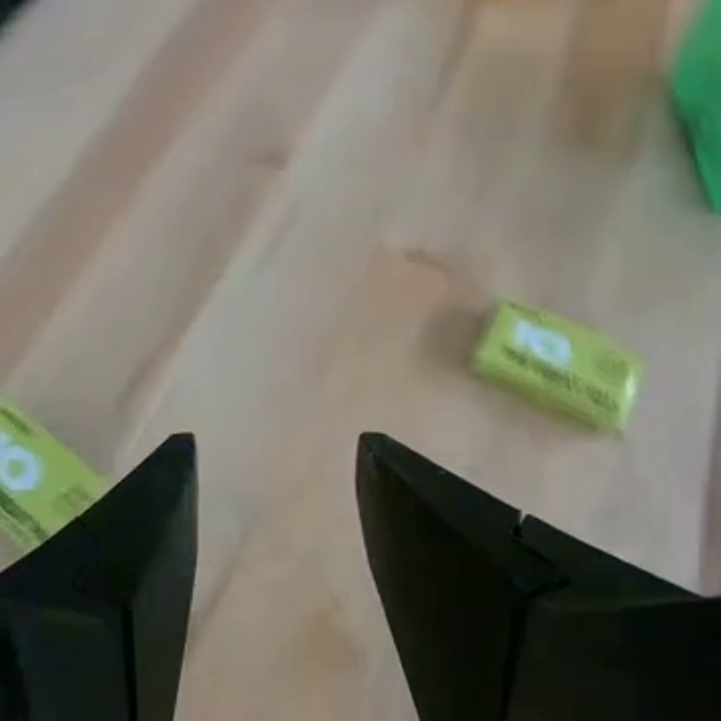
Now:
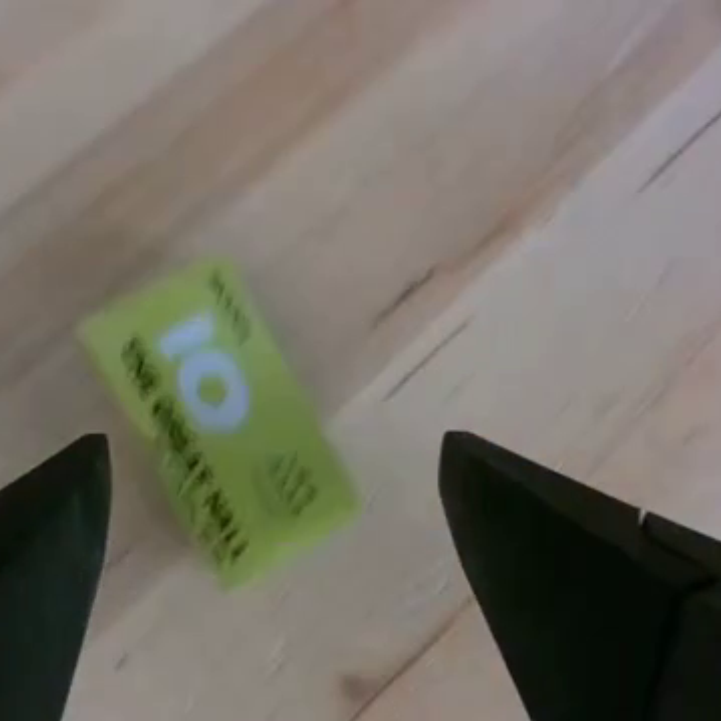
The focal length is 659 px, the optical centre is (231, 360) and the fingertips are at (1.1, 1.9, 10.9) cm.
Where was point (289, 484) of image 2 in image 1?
[78, 503]
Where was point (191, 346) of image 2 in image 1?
out of view
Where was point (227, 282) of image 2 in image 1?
[8, 408]
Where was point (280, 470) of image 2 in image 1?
[70, 498]
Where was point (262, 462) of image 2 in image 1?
[57, 497]
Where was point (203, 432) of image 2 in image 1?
[16, 493]
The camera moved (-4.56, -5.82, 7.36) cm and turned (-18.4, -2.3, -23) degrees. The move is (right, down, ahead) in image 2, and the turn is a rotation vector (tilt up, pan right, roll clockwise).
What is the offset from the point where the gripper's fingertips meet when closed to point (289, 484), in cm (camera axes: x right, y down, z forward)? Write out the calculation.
Match in image 1: (78, 503)
Lens distortion: small
Without the rotation = (78, 503) rotated by (18.4, 2.3, 23) degrees = (104, 229)
Shift in y = 229 - 484 = -255 px
Pixels from centre = 229 - 360 = -131 px
Depth = (focal length * move down - pixels from centre * move ahead) / shift = (659 * (-5.82) - (-131) * 7.36) / (-255) = (-3835.38 - (-964.16)) / (-255) = -2871.22 / (-255) = 11.3 cm
Right of the camera = (x - centre x) * depth / focal length = (289 - 231) * 11.3 / 659 = 1.0 cm
Down from the camera = (y - centre y) * depth / focal length = (484 - 360) * 11.3 / 659 = 2.1 cm
From the fingertips = (right, down, depth) - fingertips = (1.0, 2.1, 11.3) - (1.1, 1.9, 10.9) = (-0.1, 0.2, 0.4) cm
Between the fingers? yes
